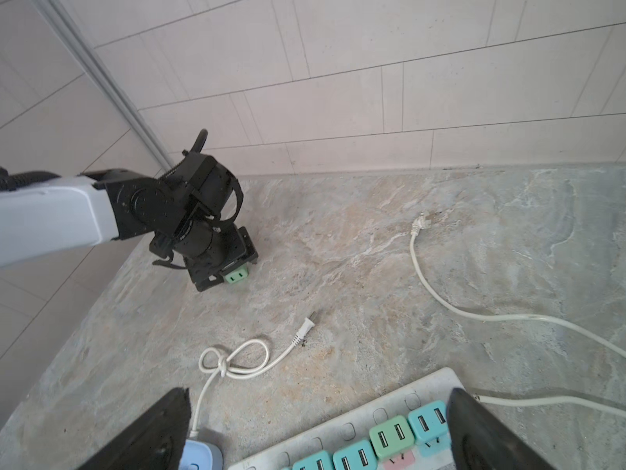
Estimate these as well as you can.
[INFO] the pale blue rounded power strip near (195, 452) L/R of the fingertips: Left.
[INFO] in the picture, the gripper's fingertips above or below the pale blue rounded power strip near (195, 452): Above.
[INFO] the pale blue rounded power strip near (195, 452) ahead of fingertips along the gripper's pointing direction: 12.9 centimetres.
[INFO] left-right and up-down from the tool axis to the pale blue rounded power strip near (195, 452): 15.1 centimetres left, then 27.8 centimetres down.
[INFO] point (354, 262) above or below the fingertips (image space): Above.
